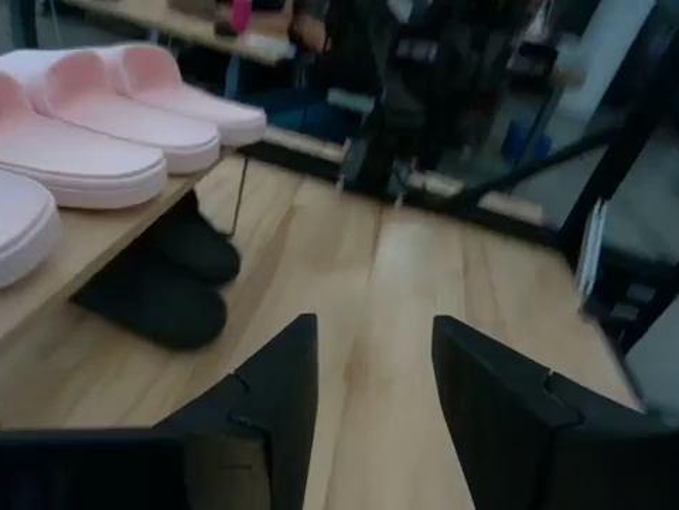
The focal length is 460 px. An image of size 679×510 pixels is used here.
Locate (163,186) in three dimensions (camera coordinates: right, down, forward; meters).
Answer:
(-0.130, -0.051, 0.336)

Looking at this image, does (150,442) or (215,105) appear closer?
(150,442)

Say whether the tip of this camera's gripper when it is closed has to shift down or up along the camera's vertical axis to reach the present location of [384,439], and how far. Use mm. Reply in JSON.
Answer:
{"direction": "down", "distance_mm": 140}

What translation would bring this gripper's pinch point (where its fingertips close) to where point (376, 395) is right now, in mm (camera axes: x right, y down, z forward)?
(27, 114, 326)

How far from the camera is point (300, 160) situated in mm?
841

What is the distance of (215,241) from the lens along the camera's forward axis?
0.52 m

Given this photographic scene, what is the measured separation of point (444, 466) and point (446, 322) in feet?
1.11

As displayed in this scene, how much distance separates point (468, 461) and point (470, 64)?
1.755 ft

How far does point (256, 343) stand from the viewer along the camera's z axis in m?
0.45

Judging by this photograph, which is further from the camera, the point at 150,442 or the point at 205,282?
the point at 205,282

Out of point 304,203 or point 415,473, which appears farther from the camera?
point 304,203

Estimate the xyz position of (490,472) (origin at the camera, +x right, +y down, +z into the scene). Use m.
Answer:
(0.025, 0.036, 0.076)

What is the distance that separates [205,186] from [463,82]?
39.2 cm

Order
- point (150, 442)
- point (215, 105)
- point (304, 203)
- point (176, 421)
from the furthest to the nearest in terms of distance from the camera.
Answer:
point (304, 203) → point (215, 105) → point (176, 421) → point (150, 442)

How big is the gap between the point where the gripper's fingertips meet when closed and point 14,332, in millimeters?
200

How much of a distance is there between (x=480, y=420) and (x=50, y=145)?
347 millimetres

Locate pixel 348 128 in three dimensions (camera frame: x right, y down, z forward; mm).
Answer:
(39, -537, 1950)

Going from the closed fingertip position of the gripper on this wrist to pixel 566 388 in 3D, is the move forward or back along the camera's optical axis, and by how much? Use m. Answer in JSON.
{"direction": "back", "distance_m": 0.040}

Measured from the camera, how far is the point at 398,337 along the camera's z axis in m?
0.52

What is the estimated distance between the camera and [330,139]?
1956 mm

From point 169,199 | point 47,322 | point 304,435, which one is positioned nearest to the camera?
point 304,435

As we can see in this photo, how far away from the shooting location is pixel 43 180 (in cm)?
28.8

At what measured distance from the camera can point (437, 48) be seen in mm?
540

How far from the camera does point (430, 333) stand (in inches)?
21.07

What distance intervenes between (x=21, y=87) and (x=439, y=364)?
0.39 meters

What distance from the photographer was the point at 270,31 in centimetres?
215.3

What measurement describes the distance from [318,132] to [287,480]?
76.29 inches
